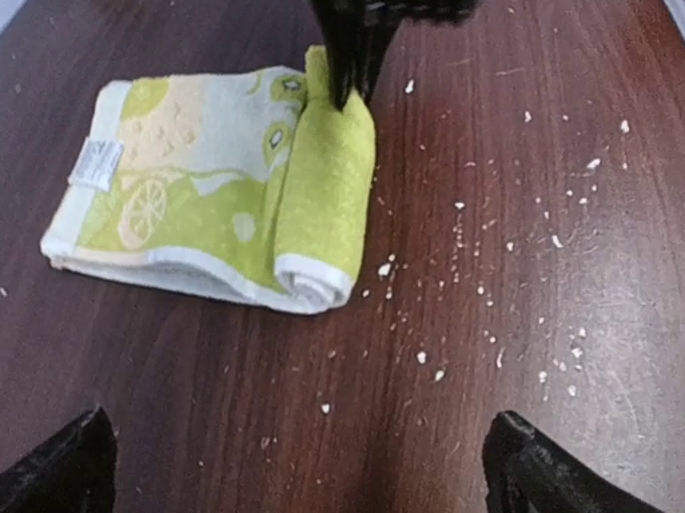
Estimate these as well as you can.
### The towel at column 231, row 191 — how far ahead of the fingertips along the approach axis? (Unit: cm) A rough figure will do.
13

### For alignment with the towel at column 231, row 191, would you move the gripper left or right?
left

